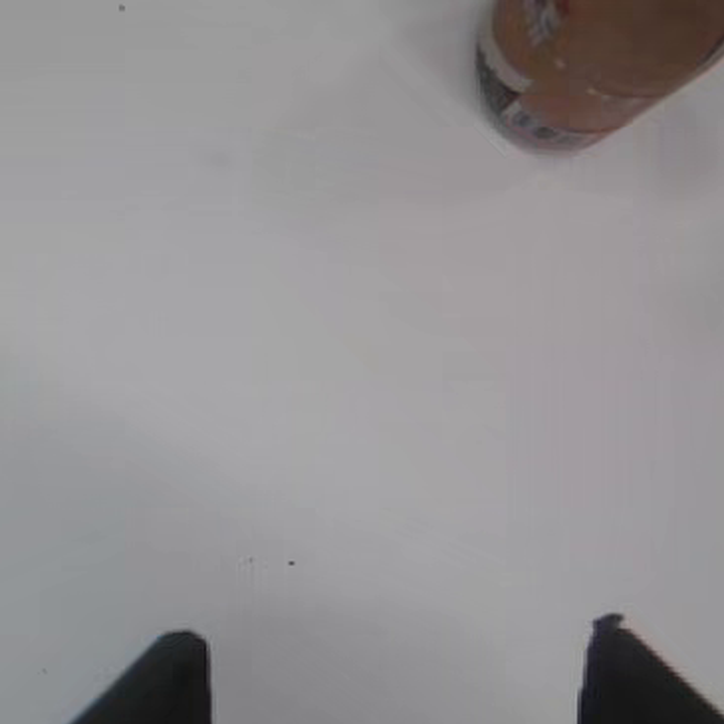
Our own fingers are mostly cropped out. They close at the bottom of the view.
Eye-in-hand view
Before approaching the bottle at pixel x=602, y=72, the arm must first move 2.2 inches right and 2.8 inches up.
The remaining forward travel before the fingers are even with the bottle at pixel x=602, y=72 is 7.1 inches.
